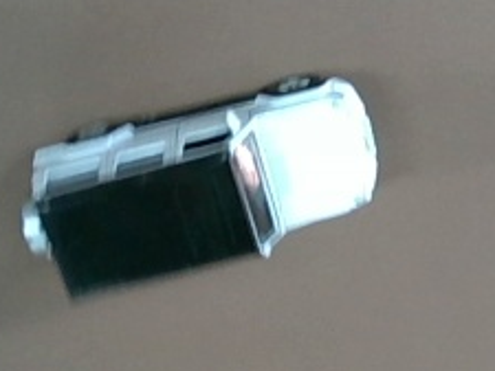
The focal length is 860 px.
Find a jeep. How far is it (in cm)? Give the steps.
Location: (210, 189)
Edge pixels: (24, 233), (375, 142)
Apparent size = sqrt((375 - 24)^2 + (233 - 142)^2) = 363 px
Real size ≈ 13.3 cm
Depth = focal length * real size / apparent size = 860 * 13.3 / 363 = 31.5 cm
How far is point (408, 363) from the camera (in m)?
0.385
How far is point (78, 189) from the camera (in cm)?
29.3
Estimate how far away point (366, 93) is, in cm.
33.7
